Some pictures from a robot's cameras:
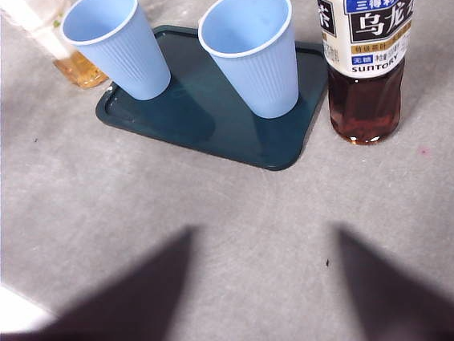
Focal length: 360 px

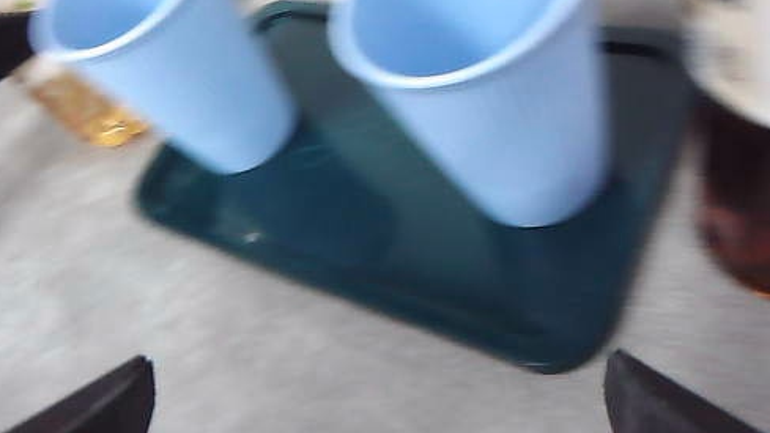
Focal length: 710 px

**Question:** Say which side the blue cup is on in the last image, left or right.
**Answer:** Left

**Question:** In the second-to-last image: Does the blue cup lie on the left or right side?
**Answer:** Left

